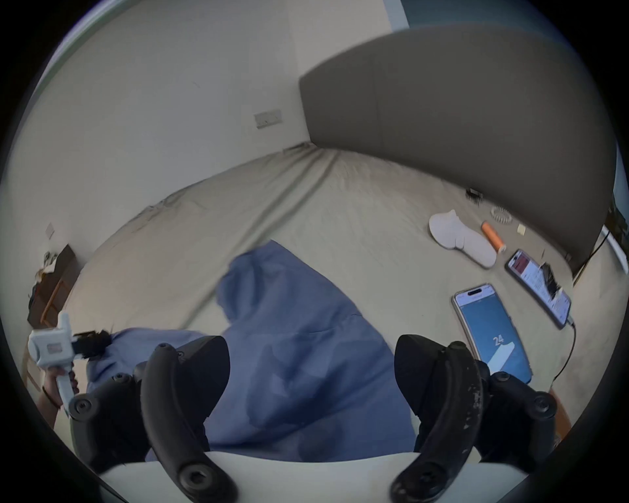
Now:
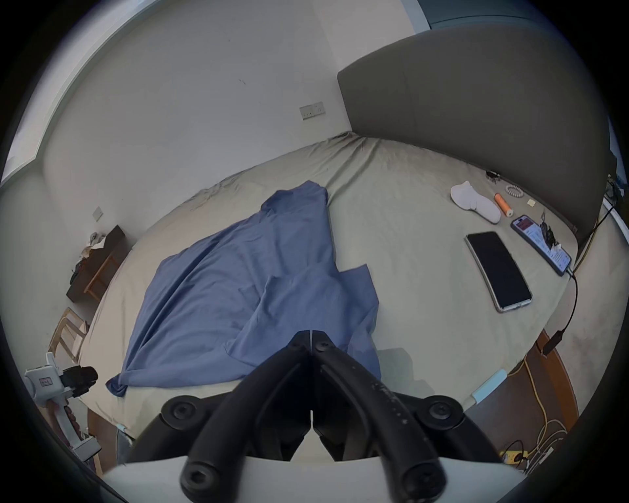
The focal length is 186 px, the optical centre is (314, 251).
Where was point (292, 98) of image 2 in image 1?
[247, 105]
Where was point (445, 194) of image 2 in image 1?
[420, 226]
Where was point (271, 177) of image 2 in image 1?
[213, 196]
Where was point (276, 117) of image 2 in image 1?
[228, 125]
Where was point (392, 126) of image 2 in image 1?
[353, 136]
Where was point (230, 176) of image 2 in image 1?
[177, 191]
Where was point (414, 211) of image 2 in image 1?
[379, 255]
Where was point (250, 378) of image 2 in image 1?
on the gripper
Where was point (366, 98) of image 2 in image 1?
[327, 105]
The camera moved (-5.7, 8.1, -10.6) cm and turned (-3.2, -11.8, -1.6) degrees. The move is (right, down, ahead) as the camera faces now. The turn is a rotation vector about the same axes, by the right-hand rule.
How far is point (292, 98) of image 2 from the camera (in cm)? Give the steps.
In image 1: (247, 105)
Lens distortion: too large to triangulate
Estimated depth: about 101.2 cm
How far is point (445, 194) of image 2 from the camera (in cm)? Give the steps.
In image 1: (420, 226)
Lens distortion: too large to triangulate
Estimated depth: about 37.0 cm
